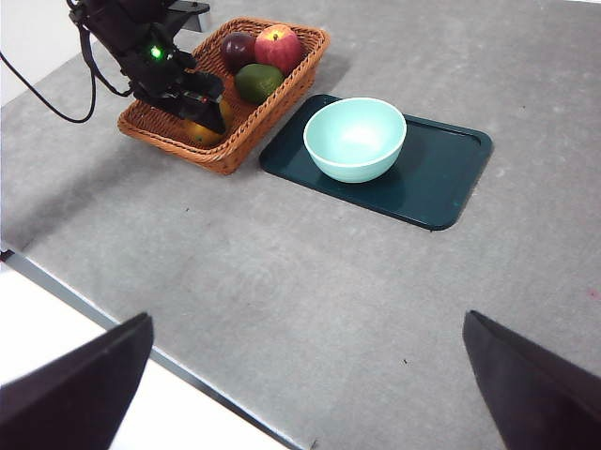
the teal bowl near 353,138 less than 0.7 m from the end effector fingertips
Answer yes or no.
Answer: yes
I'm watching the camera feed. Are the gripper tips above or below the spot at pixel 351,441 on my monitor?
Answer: above
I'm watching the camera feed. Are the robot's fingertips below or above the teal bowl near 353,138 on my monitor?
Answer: below
